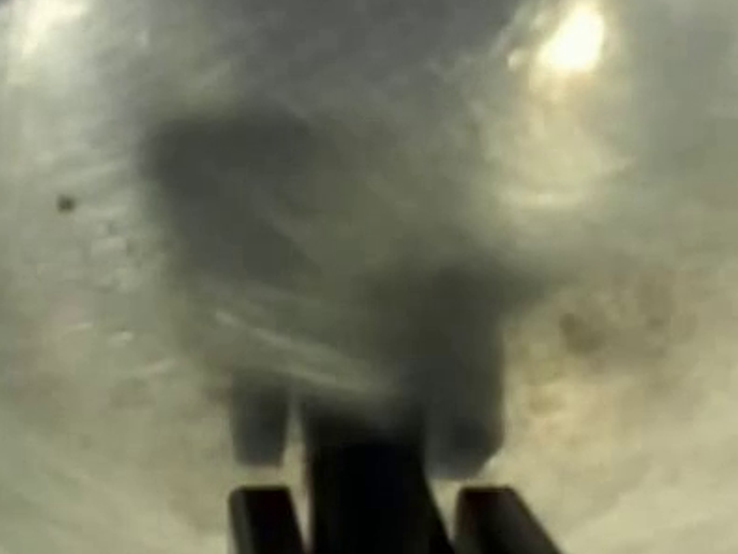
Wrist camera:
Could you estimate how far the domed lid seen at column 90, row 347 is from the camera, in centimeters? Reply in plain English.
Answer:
The depth of the domed lid seen at column 90, row 347 is 15.4 centimeters.
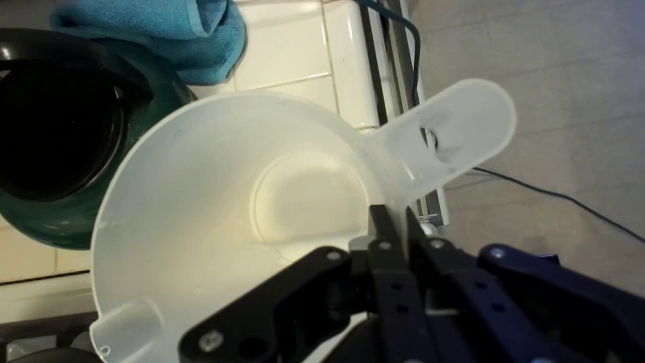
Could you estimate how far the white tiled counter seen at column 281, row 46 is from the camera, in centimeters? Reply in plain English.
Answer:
The depth of the white tiled counter seen at column 281, row 46 is 42.1 centimeters.
